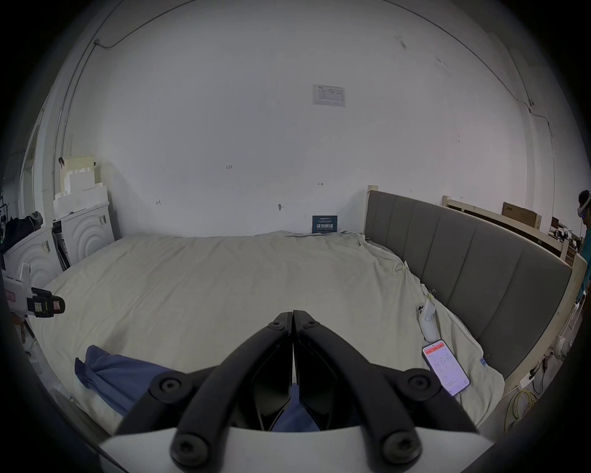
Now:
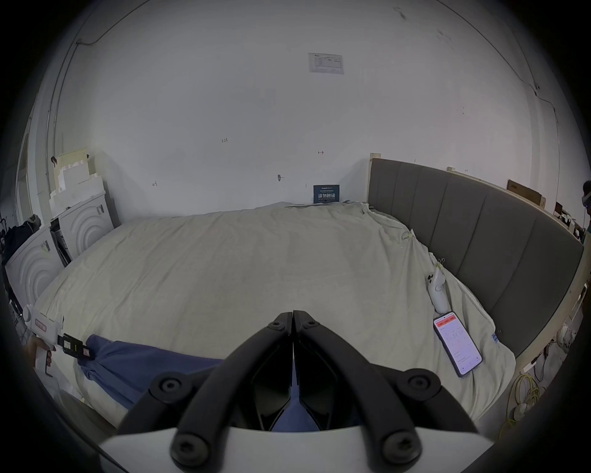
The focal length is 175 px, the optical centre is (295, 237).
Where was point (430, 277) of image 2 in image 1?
[421, 308]
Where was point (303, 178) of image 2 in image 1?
[303, 208]
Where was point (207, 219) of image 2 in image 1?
[208, 243]
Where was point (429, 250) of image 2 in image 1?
[421, 282]
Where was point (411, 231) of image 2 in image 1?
[404, 263]
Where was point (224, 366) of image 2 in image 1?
on the gripper
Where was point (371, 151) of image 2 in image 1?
[368, 183]
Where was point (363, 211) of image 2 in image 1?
[359, 243]
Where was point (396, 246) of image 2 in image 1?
[389, 278]
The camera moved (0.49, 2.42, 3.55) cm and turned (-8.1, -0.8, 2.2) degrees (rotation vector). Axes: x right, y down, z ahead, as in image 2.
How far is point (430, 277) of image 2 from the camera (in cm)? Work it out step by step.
Match in image 1: (421, 308)
Lens distortion: too large to triangulate
Depth by eye ~ 38.8 cm
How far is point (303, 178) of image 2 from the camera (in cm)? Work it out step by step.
Match in image 1: (303, 208)
Lens distortion: small
With the camera's turn undone = (303, 208) rotated by (8.1, 0.8, -2.2) degrees = (304, 181)
Shift in y = 181 - 178 = 3 px, too small to triangulate
Depth by eye ~ 109.2 cm
